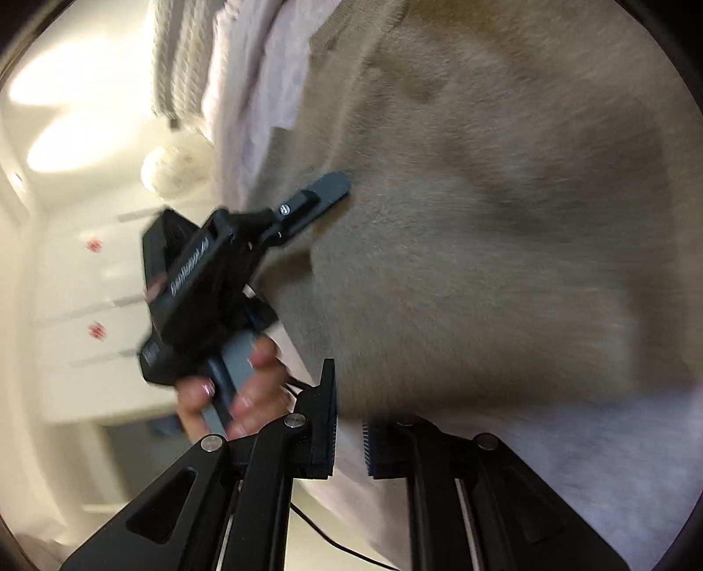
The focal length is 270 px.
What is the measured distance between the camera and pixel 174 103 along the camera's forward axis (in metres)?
1.04

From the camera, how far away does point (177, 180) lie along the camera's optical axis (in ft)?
5.01

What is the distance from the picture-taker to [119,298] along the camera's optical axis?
139.9 centimetres

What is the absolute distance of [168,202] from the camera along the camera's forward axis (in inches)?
66.97

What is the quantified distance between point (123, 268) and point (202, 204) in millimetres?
790

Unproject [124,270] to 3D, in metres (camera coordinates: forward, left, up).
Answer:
(1.461, 1.619, 0.206)

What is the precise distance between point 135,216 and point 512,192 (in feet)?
7.80

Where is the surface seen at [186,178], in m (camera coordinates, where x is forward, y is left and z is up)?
(1.562, 1.158, 0.868)

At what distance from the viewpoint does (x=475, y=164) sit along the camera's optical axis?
7.9 cm

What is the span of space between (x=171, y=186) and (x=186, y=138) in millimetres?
365

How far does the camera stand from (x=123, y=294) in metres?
1.42

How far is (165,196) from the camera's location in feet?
5.11

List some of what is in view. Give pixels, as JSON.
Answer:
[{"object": "sweater", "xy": [505, 220]}, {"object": "cable", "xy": [332, 542]}]

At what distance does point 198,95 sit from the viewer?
1034 millimetres
